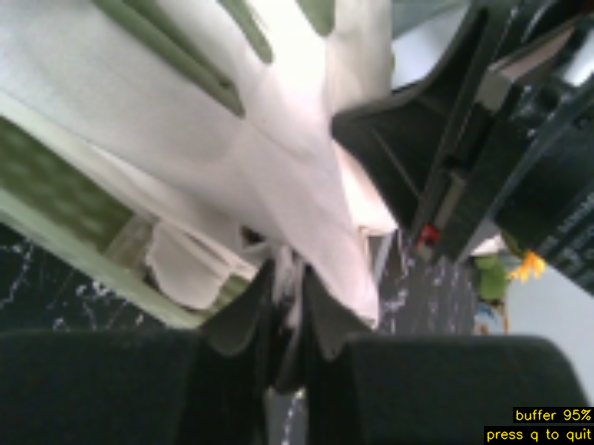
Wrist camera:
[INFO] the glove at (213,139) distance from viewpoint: 13 centimeters.
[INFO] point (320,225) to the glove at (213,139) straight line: 5 centimeters.
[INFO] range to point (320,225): 15 centimeters.
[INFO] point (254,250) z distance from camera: 15 centimeters.
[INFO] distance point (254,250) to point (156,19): 9 centimeters.
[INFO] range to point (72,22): 10 centimeters.
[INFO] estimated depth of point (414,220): 15 centimeters.
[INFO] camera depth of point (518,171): 10 centimeters.
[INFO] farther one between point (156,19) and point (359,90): Point (359,90).
